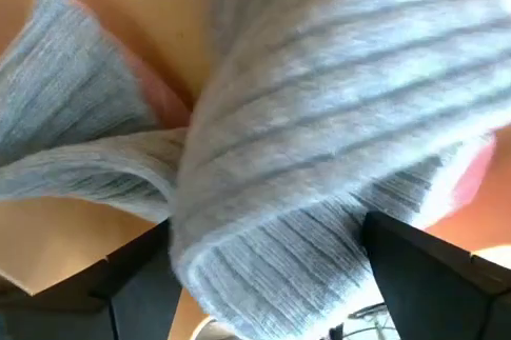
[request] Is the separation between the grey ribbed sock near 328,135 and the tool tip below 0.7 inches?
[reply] Nope
